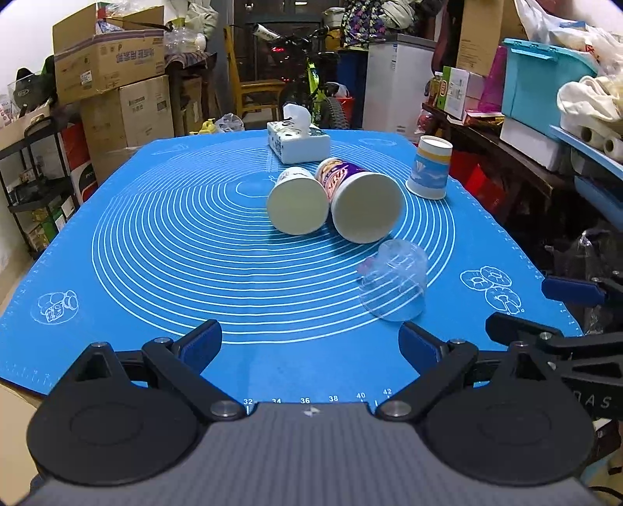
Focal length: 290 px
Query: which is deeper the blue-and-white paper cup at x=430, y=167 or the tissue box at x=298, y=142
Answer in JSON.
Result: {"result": "tissue box"}
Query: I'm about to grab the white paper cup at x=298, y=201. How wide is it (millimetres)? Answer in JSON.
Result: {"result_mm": 68}
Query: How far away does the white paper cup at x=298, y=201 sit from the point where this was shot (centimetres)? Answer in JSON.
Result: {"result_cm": 30.8}
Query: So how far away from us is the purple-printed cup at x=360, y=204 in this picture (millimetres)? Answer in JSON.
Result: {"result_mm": 293}
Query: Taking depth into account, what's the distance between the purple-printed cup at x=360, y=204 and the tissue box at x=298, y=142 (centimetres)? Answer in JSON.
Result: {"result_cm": 24.3}
